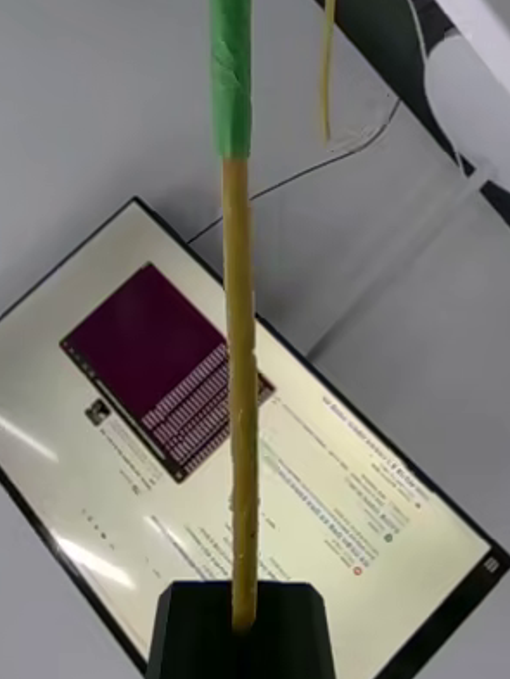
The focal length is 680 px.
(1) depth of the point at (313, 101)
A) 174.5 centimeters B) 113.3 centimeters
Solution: A
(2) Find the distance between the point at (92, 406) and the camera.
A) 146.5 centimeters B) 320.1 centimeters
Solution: A
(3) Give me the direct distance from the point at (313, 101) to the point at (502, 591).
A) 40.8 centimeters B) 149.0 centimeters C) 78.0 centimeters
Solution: B
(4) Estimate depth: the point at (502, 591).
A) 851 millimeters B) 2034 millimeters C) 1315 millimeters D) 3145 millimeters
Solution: B
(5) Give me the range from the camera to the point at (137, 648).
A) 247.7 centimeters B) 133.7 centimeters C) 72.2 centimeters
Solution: B
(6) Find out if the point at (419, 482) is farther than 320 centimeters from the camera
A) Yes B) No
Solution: B
